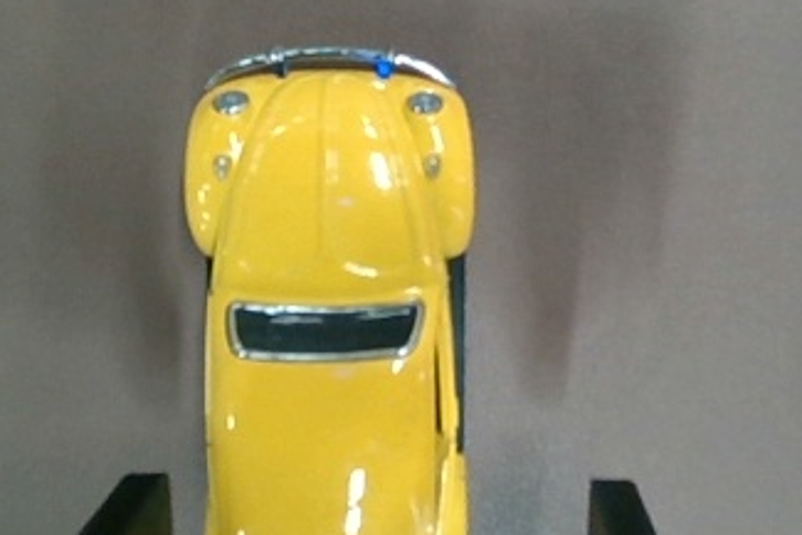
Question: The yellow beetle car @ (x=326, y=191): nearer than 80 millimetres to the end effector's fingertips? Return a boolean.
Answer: True

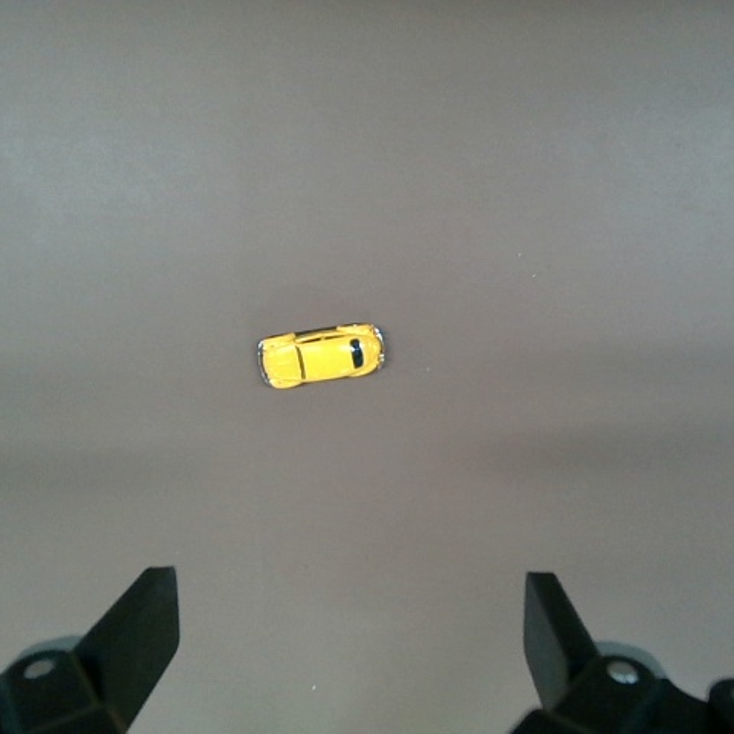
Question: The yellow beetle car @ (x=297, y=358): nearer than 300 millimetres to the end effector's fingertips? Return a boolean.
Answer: False

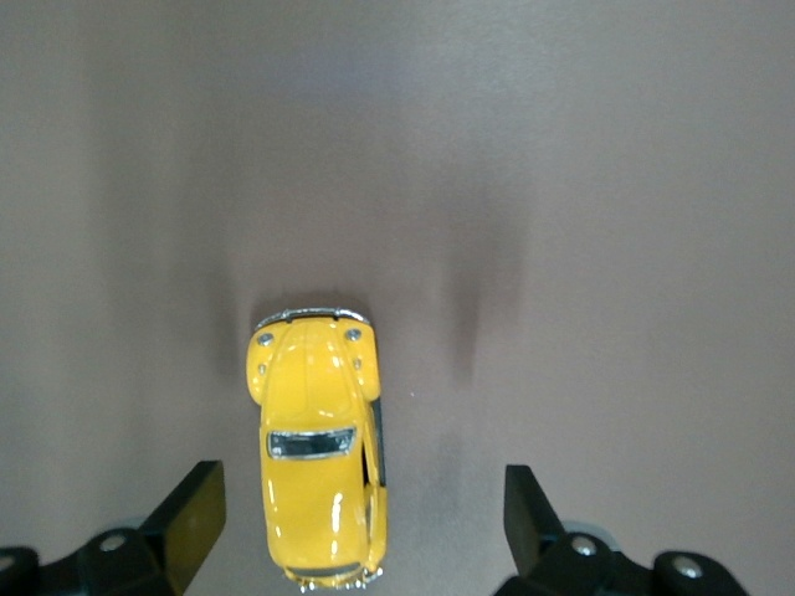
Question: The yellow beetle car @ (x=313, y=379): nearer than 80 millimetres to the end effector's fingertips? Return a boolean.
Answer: True

